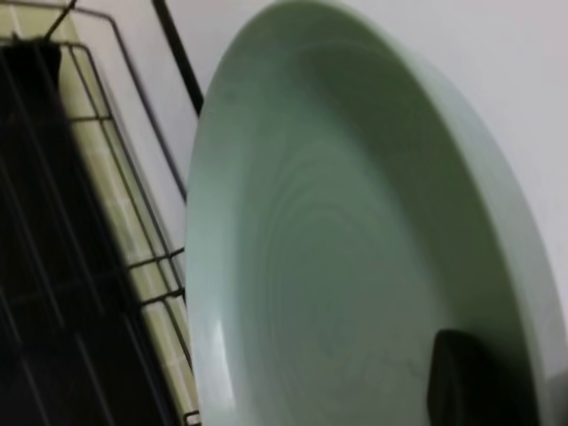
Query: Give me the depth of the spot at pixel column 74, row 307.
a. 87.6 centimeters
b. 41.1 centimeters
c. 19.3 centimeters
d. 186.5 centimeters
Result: b. 41.1 centimeters
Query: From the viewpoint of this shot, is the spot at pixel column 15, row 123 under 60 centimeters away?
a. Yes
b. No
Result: a. Yes
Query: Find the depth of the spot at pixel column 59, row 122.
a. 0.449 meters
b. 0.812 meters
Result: a. 0.449 meters
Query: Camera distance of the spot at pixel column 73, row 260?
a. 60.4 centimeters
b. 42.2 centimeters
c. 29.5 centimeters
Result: b. 42.2 centimeters
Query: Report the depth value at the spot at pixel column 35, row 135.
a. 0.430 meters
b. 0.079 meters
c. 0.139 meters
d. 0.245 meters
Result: a. 0.430 meters
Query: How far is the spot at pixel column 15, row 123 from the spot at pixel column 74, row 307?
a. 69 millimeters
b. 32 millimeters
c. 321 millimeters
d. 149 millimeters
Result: d. 149 millimeters
